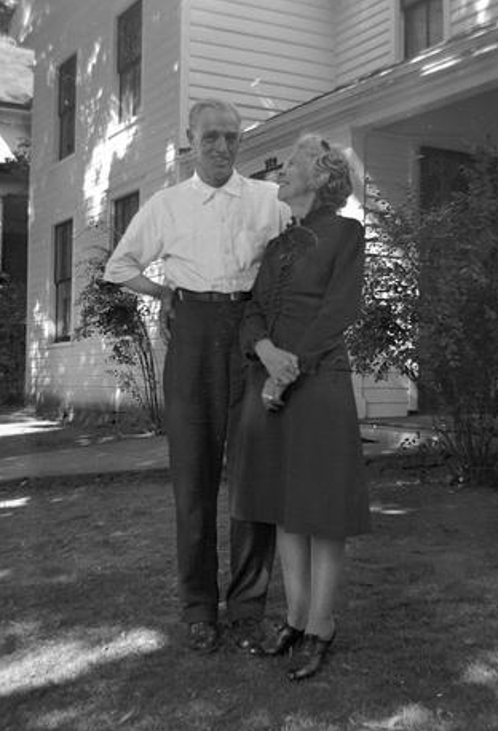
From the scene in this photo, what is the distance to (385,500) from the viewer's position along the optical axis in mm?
6089

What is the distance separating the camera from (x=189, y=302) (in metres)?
3.52

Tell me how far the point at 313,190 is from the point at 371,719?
5.70 ft

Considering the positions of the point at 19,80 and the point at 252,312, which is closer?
the point at 252,312

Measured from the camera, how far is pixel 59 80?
50.1ft

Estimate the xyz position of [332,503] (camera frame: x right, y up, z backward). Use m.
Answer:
(0.28, -0.46, -3.09)

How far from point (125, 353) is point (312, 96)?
165 inches

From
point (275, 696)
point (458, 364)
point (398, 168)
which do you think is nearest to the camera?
point (275, 696)

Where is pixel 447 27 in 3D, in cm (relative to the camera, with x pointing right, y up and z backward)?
(225, 382, -1043)

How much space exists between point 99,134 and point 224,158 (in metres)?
10.6

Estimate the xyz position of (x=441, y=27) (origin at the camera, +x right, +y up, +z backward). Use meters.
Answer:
(2.22, 3.89, -10.63)

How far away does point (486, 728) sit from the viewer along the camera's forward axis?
2764 mm

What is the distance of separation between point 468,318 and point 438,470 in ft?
4.90

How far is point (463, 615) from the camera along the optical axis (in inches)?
150

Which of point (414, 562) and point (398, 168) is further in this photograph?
point (398, 168)

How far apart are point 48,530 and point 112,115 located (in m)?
8.91

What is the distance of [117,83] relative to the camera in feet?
43.2

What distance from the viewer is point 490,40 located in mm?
7520

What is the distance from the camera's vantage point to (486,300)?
5986mm

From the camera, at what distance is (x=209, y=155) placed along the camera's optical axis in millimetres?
3531

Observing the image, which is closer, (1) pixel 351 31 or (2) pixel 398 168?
(2) pixel 398 168

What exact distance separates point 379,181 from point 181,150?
276cm

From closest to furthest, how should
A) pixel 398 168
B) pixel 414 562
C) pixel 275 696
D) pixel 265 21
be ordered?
pixel 275 696 < pixel 414 562 < pixel 398 168 < pixel 265 21
